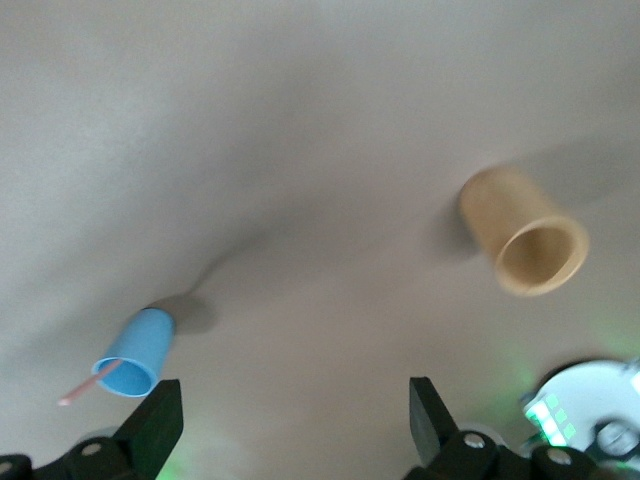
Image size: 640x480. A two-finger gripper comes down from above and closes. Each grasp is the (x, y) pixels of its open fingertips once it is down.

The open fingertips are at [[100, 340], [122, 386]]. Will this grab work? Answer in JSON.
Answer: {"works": true}

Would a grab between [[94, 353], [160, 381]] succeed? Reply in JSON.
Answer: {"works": true}

